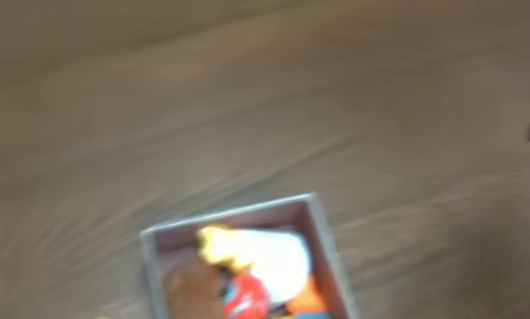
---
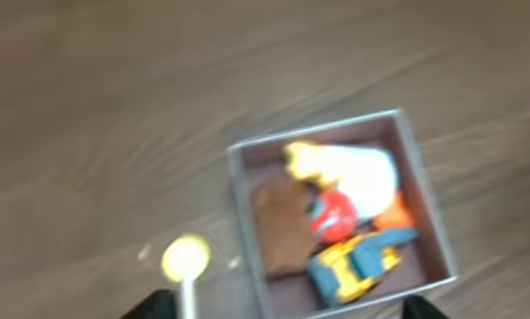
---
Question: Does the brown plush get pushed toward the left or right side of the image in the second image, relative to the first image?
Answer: Right.

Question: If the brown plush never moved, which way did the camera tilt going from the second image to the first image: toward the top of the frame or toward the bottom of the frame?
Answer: Toward the top of the frame.

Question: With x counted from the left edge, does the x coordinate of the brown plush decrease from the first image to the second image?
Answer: No.

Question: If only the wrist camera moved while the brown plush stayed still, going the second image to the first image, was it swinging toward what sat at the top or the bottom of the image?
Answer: The top.

